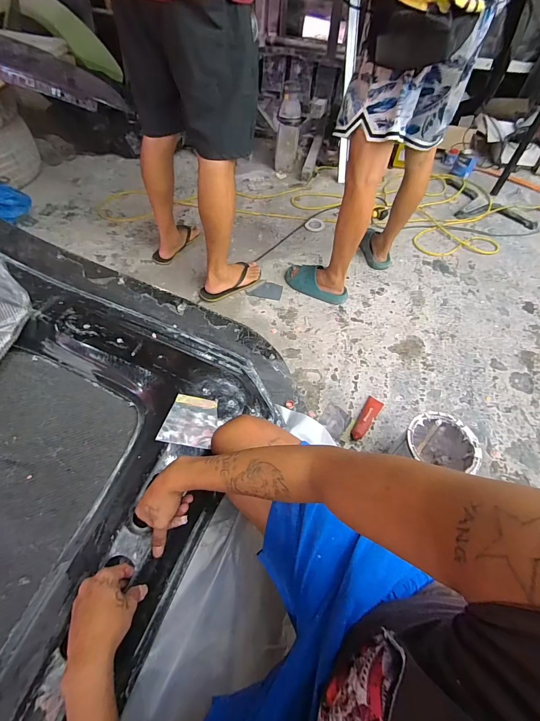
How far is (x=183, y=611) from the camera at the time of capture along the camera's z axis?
20.93 inches

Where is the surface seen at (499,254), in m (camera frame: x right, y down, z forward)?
(1.014, -0.468, 1.479)

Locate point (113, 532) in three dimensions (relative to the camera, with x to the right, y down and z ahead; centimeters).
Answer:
(-24.9, 27.4, 53.3)

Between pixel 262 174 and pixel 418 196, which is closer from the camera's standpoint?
pixel 418 196

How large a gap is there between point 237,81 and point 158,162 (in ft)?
1.299

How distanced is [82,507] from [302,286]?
1007mm

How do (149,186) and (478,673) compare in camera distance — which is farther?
(149,186)

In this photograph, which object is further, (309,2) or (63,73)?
(309,2)

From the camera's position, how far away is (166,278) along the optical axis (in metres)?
1.355

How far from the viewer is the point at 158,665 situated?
0.492 meters

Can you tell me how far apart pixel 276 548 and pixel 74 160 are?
7.085ft

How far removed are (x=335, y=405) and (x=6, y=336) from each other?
0.833 m

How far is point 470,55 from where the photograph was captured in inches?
31.30

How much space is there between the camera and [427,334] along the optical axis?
1211 mm

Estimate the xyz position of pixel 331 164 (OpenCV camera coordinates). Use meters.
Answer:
(0.347, -1.113, 1.904)

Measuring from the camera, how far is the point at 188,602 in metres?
0.539

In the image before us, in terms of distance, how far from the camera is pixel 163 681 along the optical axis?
0.480 meters

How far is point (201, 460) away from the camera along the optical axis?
0.495 metres

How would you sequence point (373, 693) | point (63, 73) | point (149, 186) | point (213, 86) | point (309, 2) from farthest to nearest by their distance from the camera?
point (309, 2) > point (63, 73) > point (149, 186) > point (213, 86) > point (373, 693)

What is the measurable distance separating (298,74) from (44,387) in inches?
78.75

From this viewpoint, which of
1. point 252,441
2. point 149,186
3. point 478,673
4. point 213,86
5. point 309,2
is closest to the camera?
point 478,673

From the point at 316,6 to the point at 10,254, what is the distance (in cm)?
216.6

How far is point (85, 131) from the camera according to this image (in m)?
1.764
